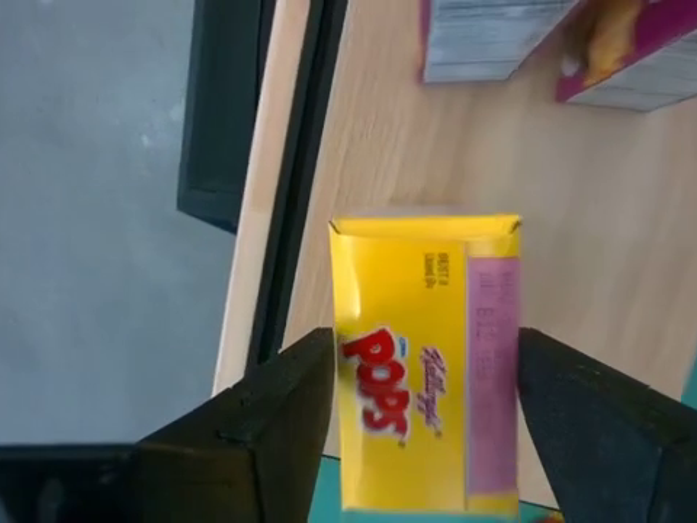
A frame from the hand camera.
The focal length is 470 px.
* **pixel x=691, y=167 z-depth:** 8 in
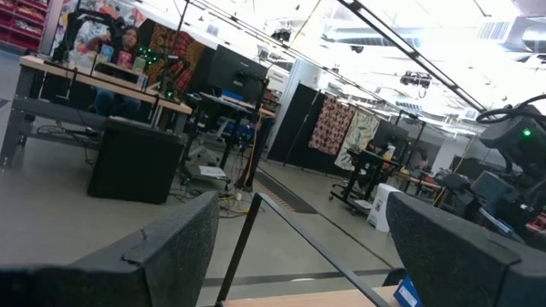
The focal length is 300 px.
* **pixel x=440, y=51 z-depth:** 152 in
